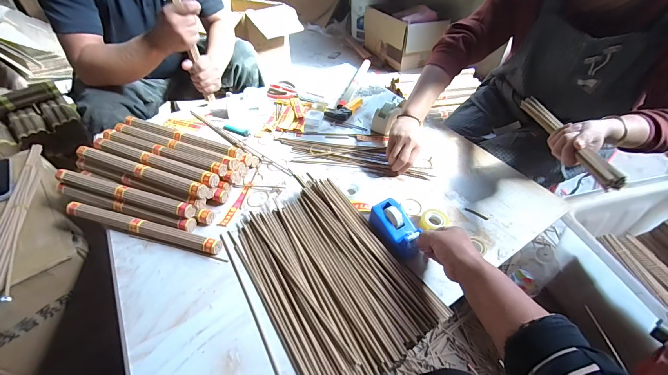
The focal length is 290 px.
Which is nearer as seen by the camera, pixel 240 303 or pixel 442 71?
pixel 240 303

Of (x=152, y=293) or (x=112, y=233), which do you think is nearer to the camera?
(x=152, y=293)

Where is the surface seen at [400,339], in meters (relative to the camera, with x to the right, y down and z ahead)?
(0.090, 0.204, 0.391)

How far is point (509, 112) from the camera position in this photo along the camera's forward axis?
0.827 metres

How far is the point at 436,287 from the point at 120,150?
676 mm

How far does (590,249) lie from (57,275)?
1.114 metres

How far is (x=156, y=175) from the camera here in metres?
0.563

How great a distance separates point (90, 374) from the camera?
28.27 inches

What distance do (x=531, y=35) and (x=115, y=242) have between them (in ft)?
3.142

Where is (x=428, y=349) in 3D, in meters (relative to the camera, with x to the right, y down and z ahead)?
(0.256, 0.438, 0.788)

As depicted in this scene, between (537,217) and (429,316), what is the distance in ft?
1.046

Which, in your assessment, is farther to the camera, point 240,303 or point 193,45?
point 193,45

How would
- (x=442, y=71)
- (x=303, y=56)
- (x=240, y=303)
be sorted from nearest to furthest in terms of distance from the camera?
(x=240, y=303), (x=442, y=71), (x=303, y=56)

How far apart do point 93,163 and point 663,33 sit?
113.8 cm

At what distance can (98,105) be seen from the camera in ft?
2.497

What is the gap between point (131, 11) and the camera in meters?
0.831

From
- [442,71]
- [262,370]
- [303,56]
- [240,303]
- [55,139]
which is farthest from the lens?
[303,56]

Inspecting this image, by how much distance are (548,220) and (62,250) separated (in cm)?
92.8

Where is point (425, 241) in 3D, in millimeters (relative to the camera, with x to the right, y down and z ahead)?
(139, 83, 444)

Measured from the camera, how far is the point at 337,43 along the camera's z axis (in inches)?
87.94

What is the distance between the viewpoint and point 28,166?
27.08 inches

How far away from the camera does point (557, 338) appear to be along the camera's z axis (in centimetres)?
28.0

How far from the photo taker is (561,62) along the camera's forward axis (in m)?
0.646
